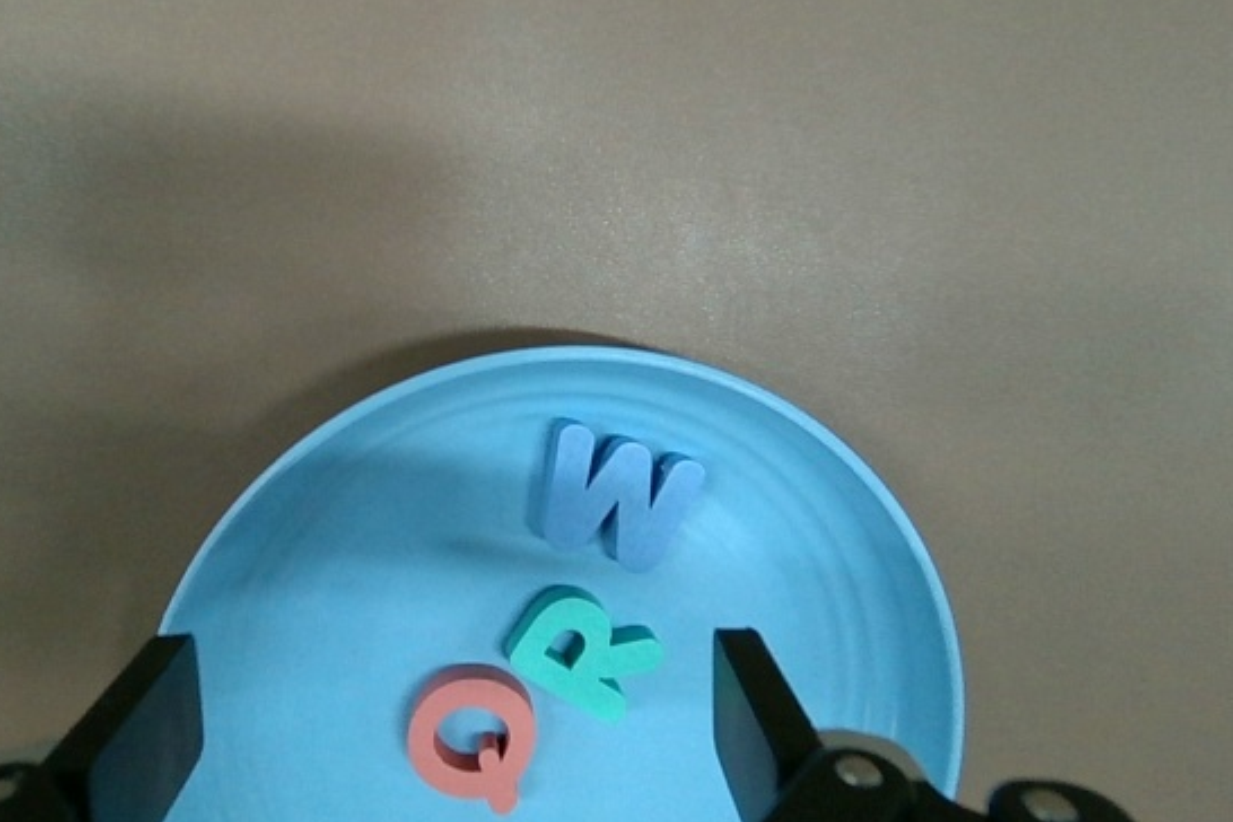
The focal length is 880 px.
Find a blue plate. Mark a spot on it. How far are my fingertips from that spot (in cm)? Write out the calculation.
Where the fingertips would meet: at (457, 642), depth ~ 16.4 cm
Blue plate: at (378, 563), depth ~ 21.3 cm
Forward = object depth - fingertip depth = 21.3 - 16.4 = 4.9 cm
Right of the fingertips ~ -2.3 cm
Down from the fingertips ~ -0.1 cm
Total distance = sqrt(forward**2 + right**2 + down**2) = sqrt(4.9**2 + (-2.3)**2 + (-0.1)**2) = 5.4 cm
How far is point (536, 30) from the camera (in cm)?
21.0
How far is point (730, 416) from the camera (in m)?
0.210
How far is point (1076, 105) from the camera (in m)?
0.226
